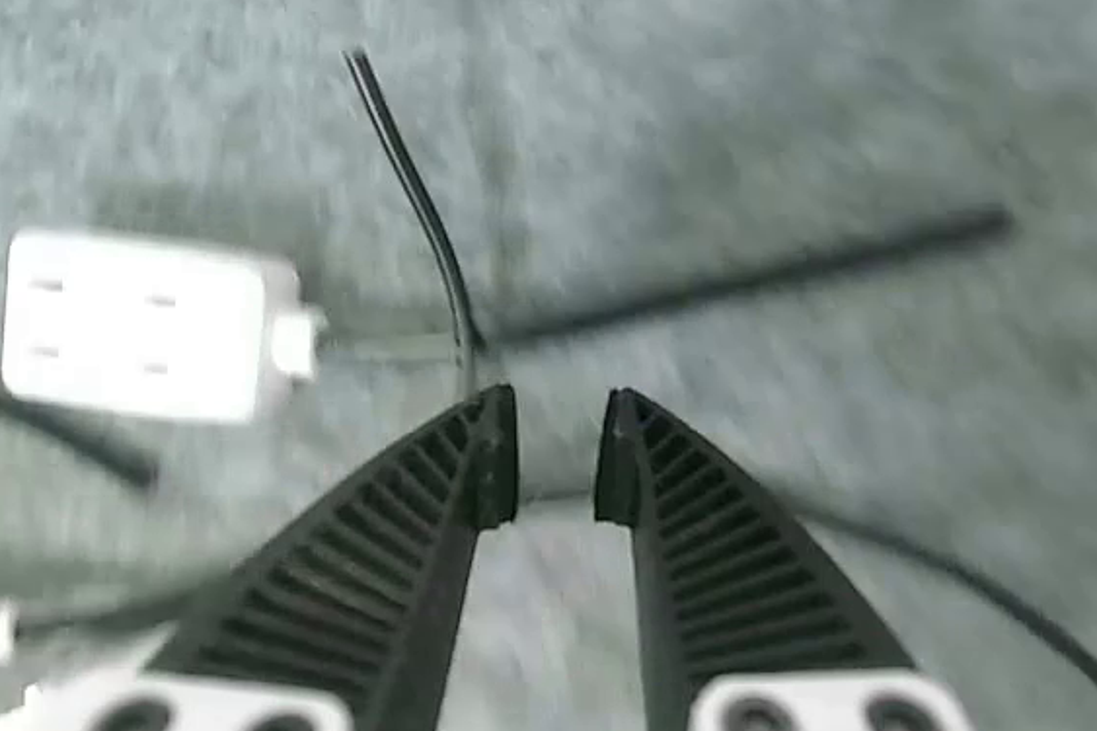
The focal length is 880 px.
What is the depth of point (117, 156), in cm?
20.1
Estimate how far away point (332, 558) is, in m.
0.092
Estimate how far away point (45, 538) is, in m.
0.200
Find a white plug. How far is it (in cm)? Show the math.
Pixel: (125, 324)
Edges: (7, 308), (314, 350)
Size in pixels = √((314 − 7)² + (350 − 308)²) = 310 px
Real size ≈ 6.1 cm
Depth = focal length × real size / size in pixels = 880 × 6.1 / 310 = 17.3 cm
